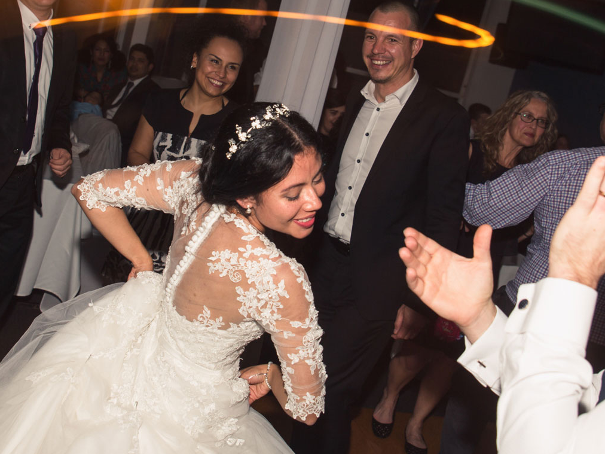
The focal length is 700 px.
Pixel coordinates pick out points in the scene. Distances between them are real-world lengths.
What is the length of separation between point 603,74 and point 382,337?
20.8ft

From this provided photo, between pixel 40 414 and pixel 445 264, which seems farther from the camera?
pixel 40 414

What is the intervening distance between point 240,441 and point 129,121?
3.39 meters

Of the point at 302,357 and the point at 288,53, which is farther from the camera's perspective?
the point at 288,53

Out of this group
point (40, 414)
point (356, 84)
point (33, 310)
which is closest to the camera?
point (40, 414)

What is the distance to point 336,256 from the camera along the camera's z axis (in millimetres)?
2775

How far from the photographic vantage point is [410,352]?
3.40 m

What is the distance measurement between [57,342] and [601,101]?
7.24 meters

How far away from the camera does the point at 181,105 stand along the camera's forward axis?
3.05 m

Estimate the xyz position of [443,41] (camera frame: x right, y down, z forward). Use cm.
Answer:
(184, -242, 904)

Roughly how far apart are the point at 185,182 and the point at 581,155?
137cm

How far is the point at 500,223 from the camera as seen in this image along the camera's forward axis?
8.68 ft

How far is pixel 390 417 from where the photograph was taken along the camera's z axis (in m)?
3.44

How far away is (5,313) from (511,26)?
690 centimetres

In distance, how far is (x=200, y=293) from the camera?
1.75m

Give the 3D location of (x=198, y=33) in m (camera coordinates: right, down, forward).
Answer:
(-0.49, -0.92, 3.28)

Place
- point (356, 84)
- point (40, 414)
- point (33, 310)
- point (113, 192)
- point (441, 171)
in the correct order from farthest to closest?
1. point (33, 310)
2. point (356, 84)
3. point (441, 171)
4. point (113, 192)
5. point (40, 414)

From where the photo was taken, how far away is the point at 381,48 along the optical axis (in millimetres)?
2674

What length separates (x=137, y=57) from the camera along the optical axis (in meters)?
6.41

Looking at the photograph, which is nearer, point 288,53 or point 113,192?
point 113,192

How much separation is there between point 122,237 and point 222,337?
646mm

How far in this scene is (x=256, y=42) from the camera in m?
4.24

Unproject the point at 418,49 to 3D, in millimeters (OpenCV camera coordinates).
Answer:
(462, -706, 2753)
